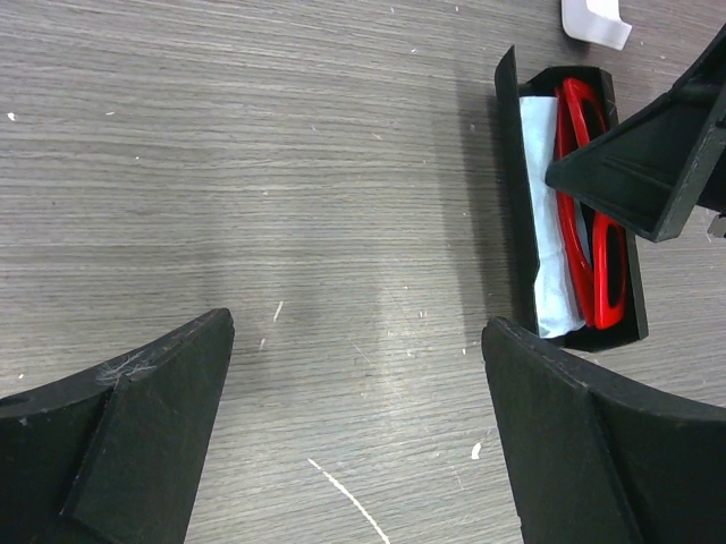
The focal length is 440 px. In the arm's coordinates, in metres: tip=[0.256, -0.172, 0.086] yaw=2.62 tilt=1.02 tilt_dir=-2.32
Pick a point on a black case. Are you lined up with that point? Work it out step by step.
Black case: pixel (631, 329)
Spot straight below the gripper: (305, 321)
Error right in the image ≈ 0.184 m
Error up in the image ≈ -0.003 m
Image right, in the arm's axes = (cos(yaw), sin(yaw)) = (cos(2.62), sin(2.62)) = (-0.867, 0.498)
Image up, in the arm's axes = (-sin(yaw), cos(yaw)) = (-0.498, -0.867)
Move = error right * image right + error up * image up = 0.184 * (-0.867, 0.498) + (-0.003) * (-0.498, -0.867) = (-0.158, 0.094) m
New position = tip + move = (0.256, -0.172) + (-0.158, 0.094) = (0.098, -0.078) m
Distance to move = sqrt((-0.158)^2 + 0.094^2) = 0.184 m
Lined up (within 0.02 m)? 0.184 >= 0.02, so no
